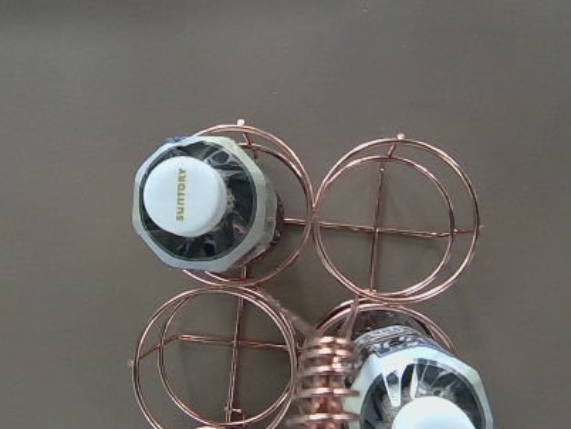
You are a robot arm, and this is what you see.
* **the spot at (x=556, y=81) depth estimate (cm):** 47
* **distance from camera to the spot at (x=557, y=236) (cm):** 46
* **the spot at (x=13, y=0) depth from viewpoint (cm):** 48
* **farther from viewpoint the spot at (x=409, y=401) vs the spot at (x=411, y=245):** spot at (x=411, y=245)
* **lens-to-spot at (x=24, y=382) distance (cm):** 46
* **Distance (the spot at (x=556, y=81), the spot at (x=409, y=401)) (cm):** 30
